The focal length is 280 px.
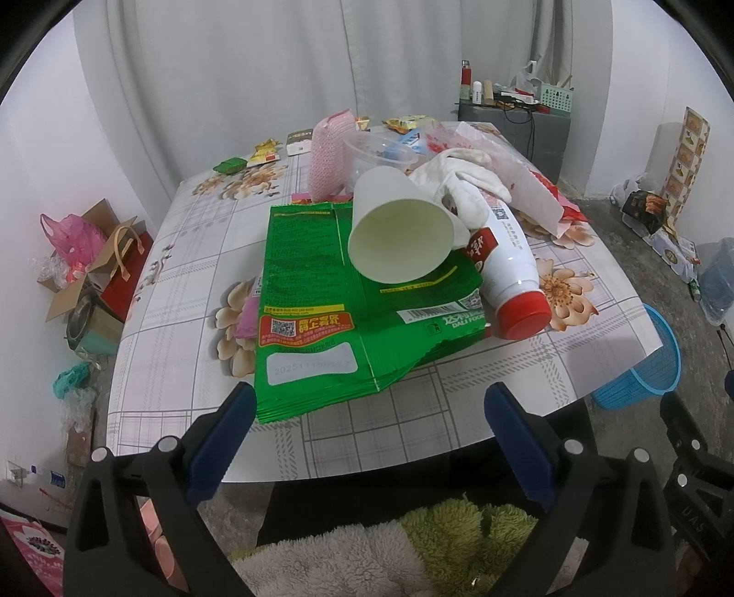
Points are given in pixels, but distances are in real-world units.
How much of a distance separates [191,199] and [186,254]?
0.690 feet

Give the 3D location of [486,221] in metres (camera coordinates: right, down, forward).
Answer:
(0.087, -0.067, 0.191)

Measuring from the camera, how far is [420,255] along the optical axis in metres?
0.191

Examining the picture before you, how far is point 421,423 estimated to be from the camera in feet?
0.585

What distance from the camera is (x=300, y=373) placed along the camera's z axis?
14.2 centimetres

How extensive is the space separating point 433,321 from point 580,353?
0.144 meters

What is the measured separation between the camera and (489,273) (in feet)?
0.614

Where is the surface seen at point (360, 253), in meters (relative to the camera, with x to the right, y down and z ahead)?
(-0.006, -0.038, 0.184)

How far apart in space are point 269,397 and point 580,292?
0.275 meters

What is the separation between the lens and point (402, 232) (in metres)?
0.183

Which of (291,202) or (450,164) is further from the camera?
(291,202)

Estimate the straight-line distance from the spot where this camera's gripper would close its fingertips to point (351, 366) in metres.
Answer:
0.018

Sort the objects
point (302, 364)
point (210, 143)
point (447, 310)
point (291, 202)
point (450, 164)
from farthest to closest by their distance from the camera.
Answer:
point (210, 143) > point (291, 202) > point (450, 164) > point (447, 310) > point (302, 364)

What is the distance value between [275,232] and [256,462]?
0.212 m

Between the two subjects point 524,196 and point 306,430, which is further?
point 524,196

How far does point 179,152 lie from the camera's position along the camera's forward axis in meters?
0.862

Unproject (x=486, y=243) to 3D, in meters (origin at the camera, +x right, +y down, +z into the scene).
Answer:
(0.085, -0.049, 0.189)

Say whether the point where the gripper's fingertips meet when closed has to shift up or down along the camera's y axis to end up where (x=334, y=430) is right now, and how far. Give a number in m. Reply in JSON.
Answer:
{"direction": "down", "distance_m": 0.047}

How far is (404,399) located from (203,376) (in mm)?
177

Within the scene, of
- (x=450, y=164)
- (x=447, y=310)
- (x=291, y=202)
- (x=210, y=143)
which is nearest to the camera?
(x=447, y=310)

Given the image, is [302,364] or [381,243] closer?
[302,364]

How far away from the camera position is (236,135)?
35.03 inches

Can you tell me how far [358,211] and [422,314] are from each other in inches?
3.19

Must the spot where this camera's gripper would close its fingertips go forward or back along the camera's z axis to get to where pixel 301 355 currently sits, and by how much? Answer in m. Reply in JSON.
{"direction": "forward", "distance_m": 0.022}

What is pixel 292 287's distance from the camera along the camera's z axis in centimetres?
20.8

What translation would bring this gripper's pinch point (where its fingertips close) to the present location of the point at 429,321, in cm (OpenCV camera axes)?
(3.4, -2.9, 2.9)

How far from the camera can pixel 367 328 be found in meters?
0.165
